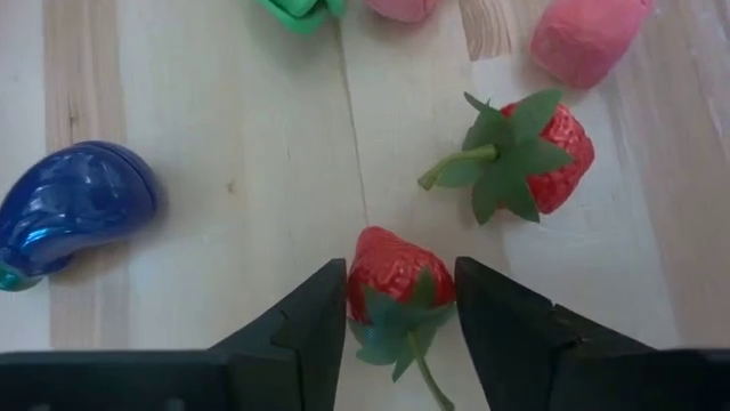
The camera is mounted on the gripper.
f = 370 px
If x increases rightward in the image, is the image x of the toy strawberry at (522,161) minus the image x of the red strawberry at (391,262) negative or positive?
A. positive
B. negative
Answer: A
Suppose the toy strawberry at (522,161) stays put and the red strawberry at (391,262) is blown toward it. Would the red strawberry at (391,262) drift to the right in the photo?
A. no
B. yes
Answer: B
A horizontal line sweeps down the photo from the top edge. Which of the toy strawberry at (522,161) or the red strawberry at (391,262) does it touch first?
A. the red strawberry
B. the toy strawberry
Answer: B
